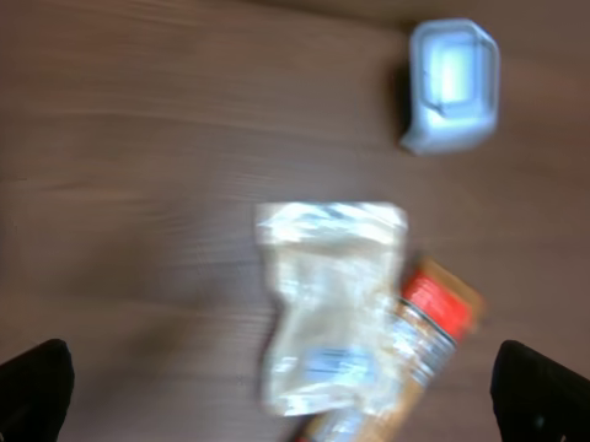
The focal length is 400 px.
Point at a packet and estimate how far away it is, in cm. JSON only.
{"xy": [331, 243], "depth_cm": 42.9}
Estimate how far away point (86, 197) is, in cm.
43.4
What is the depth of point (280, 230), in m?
0.45
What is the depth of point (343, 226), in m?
0.43
